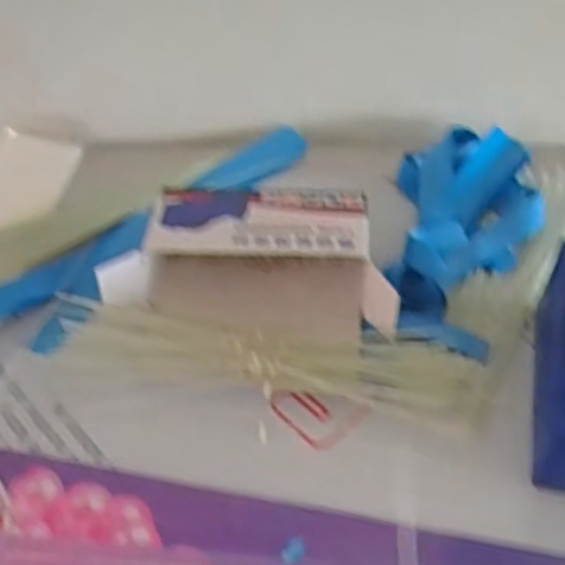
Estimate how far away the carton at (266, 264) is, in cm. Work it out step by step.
Opposite edges: (99, 290), (397, 292)
Actual span ≈ 29.2 cm
Apparent span = sqrt((397 - 99)^2 + (292 - 290)^2) = 298 px
Focal length ≈ 740 px
Distance = focal length * actual span / apparent span = 740 * 29.2 / 298 = 72.5 cm
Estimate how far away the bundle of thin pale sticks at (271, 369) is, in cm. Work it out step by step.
Opposite edges: (66, 336), (483, 391)
Actual span ≈ 38.9 cm
Apparent span = sqrt((483 - 66)^2 + (391 - 336)^2) = 421 px
Distance = focal length * actual span / apparent span = 740 * 38.9 / 421 = 68.4 cm
